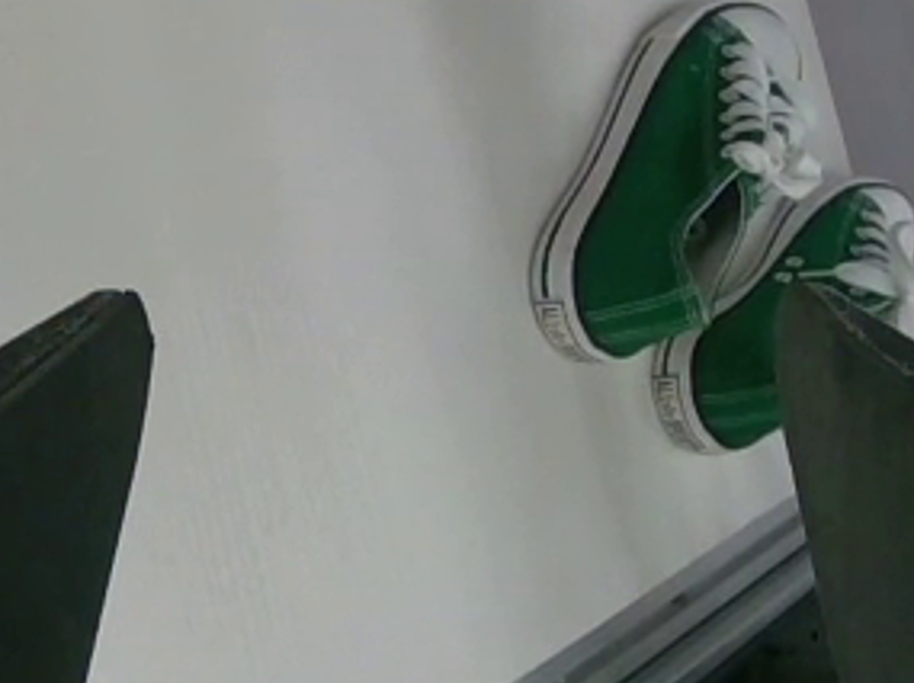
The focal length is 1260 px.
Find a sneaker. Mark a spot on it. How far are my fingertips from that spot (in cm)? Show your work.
Where the fingertips would meet: pixel (456, 321), depth ≈ 14.9 cm
Sneaker: pixel (659, 219), depth ≈ 56.6 cm
Ahead = object depth − fingertip depth = 56.6 − 14.9 = 41.7 cm
Right of the fingertips ≈ 9.4 cm
Down from the fingertips ≈ 0.8 cm
Distance = √(ahead² + right² + down²) = √(41.7² + 9.4² + 0.8²) = 42.8 cm
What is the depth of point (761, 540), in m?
0.657
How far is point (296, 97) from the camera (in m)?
0.488
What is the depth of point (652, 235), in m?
0.558
